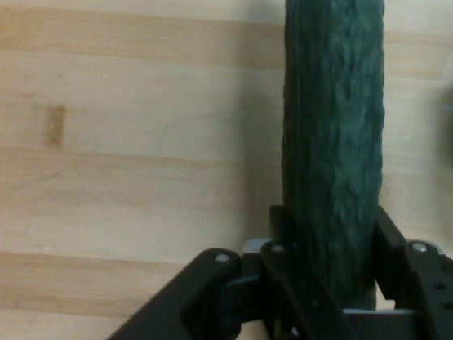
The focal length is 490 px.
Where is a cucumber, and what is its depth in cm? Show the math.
Pixel: (334, 76)
Edges: (283, 125), (382, 128)
Size in pixels = √((382 − 283)² + (128 − 125)²) = 99 px
Real size ≈ 3.1 cm
Distance from the camera = focal length × real size ÷ size in pixels = 490 × 3.1 ÷ 99 = 15.3 cm
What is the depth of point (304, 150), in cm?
15.3
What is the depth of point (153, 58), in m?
0.246
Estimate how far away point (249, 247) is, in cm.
14.8
